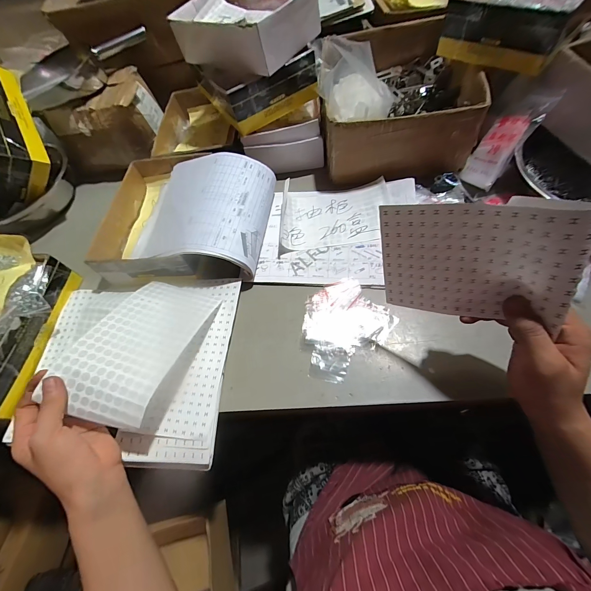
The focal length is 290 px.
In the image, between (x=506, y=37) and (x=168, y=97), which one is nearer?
(x=506, y=37)

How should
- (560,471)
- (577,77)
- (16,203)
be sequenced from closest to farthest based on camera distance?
(560,471) → (577,77) → (16,203)

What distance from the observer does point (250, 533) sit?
3.161 ft

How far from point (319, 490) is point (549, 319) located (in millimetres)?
427

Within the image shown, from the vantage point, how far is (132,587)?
289 millimetres

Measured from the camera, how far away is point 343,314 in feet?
1.40

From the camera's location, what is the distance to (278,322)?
43.7cm

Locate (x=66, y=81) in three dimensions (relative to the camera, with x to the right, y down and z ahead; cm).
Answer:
(-42.9, -40.1, 53.6)

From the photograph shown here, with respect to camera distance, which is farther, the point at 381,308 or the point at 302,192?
the point at 302,192

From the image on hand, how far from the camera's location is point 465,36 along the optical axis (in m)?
0.50

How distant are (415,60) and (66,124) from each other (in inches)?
30.66

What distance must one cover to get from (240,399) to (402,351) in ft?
0.75

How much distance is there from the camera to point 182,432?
1.184ft

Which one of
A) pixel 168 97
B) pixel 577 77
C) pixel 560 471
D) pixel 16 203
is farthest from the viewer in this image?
pixel 168 97

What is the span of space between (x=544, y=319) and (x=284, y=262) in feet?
1.12

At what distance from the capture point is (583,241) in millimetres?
212

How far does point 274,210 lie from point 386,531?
496 millimetres

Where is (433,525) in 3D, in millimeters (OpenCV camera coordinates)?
(144, 239, 297)

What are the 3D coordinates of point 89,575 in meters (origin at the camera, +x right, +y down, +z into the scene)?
(-0.201, 0.272, 0.277)

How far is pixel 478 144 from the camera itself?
544 mm

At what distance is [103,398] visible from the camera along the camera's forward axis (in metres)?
0.32

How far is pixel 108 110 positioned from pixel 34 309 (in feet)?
1.33

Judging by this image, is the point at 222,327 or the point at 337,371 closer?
the point at 337,371
